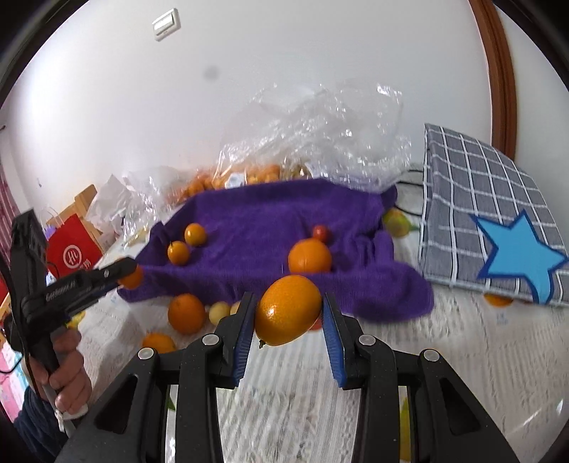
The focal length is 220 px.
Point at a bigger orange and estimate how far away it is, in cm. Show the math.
Position in the image: (309, 256)
Edges: (288, 255), (331, 255)
Span in pixels = 331 - 288 = 43 px
True span ≈ 4.1 cm
Depth = focal length * true span / span in pixels = 220 * 4.1 / 43 = 21.0 cm
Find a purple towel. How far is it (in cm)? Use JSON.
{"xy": [253, 225], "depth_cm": 32.5}
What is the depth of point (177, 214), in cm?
35.5
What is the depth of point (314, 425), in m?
0.113
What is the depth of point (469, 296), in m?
0.155
